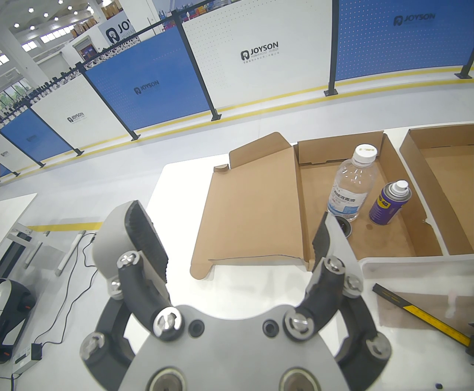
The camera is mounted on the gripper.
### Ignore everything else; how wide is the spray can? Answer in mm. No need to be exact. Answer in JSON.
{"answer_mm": 43}

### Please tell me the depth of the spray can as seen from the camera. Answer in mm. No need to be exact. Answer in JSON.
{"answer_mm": 291}

